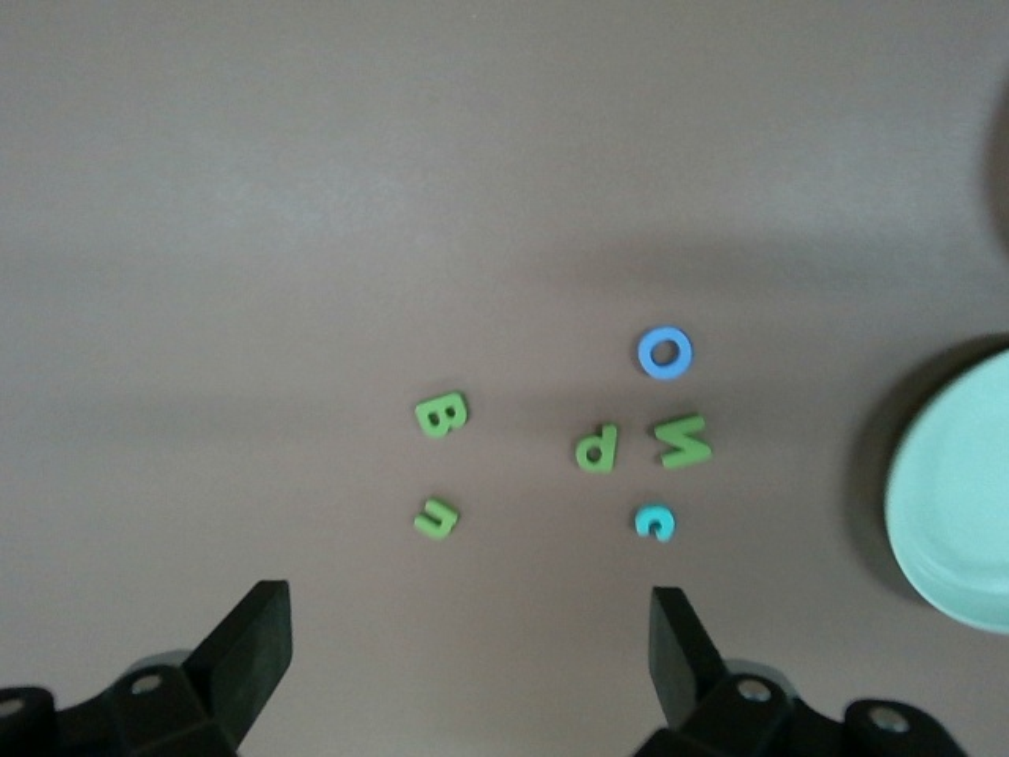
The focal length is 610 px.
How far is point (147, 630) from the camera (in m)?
0.449
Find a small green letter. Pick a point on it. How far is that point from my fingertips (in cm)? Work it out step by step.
Where the fingertips would meet: pixel (471, 616), depth ≈ 16.4 cm
Small green letter: pixel (443, 413), depth ≈ 39.6 cm
Ahead = object depth - fingertip depth = 39.6 - 16.4 = 23.2 cm
Right of the fingertips ≈ -3.2 cm
Down from the fingertips ≈ -4.4 cm
Total distance = sqrt(ahead^2 + right^2 + down^2) = sqrt(23.2^2 + (-3.2)^2 + (-4.4)^2) = 23.8 cm
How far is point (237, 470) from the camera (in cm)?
41.5
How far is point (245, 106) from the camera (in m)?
0.357
